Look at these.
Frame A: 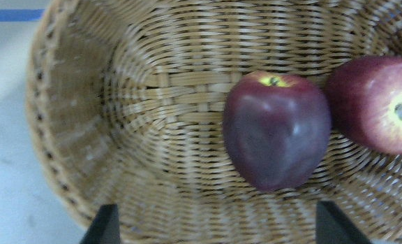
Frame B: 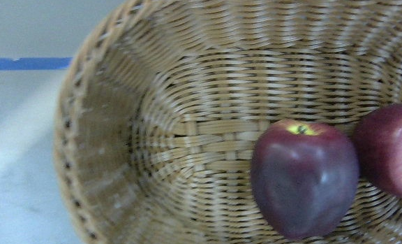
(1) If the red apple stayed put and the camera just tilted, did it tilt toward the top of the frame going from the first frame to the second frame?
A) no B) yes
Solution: B)
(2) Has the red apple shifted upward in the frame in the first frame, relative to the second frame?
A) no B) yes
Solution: B)
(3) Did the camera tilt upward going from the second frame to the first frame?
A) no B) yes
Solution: A)
